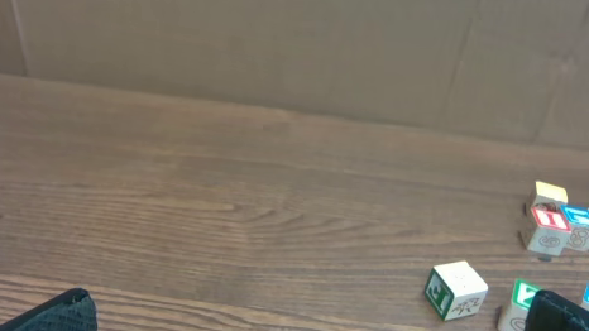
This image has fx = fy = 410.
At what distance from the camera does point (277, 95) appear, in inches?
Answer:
24.2 inches.
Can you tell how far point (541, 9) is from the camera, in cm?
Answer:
51.7 centimetres.
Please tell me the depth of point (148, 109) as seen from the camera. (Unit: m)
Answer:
0.579 metres.
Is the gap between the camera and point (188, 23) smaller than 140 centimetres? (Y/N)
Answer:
Y.
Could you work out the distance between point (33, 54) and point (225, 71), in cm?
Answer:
30.2 centimetres.
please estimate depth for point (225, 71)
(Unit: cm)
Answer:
60.7 centimetres.
